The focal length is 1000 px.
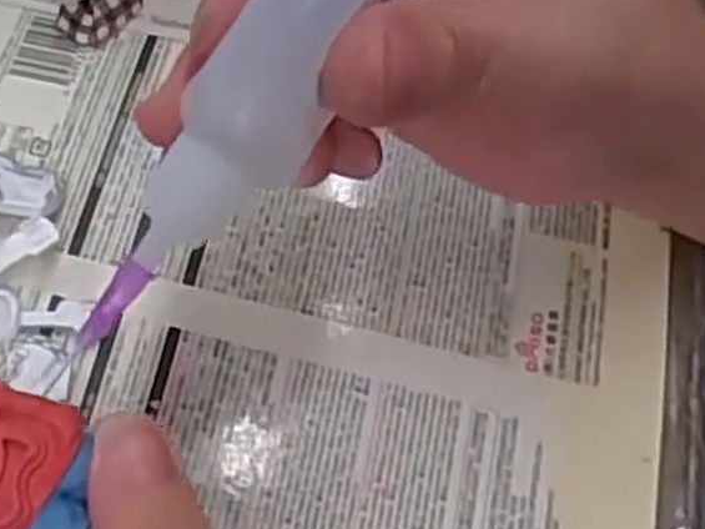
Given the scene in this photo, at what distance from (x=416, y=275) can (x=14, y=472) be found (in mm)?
131

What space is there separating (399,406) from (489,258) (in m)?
0.047

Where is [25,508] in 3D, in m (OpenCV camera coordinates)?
(-0.055, 0.042, 0.166)

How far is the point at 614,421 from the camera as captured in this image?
0.862ft

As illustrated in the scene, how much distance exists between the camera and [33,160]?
0.873ft

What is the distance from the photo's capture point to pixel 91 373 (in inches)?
9.72

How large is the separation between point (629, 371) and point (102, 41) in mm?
168

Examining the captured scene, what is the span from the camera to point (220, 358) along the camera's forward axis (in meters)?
0.253

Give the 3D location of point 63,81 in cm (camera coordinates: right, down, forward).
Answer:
(-8.4, -5.3, 28.0)

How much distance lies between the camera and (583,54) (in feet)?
0.586

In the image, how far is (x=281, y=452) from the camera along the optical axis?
0.248m

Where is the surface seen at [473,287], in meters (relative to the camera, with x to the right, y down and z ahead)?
(0.030, 0.005, 0.271)

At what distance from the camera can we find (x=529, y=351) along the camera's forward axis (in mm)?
267

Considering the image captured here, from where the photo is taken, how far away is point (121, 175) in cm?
26.8

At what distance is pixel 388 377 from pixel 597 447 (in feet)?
0.167

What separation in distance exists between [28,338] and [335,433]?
0.260 feet

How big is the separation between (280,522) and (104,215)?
9.0cm

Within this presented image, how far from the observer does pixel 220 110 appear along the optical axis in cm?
16.4
